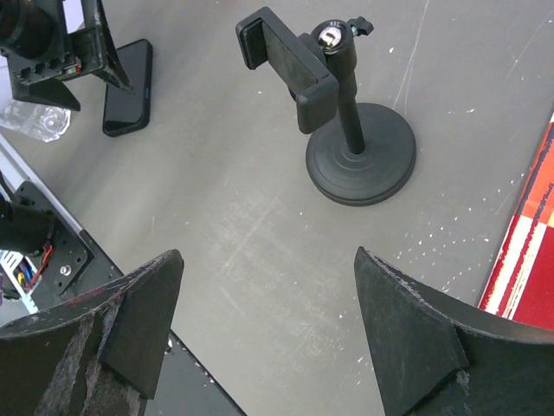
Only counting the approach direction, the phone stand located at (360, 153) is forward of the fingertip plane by 18 centimeters.
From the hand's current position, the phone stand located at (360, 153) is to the right.
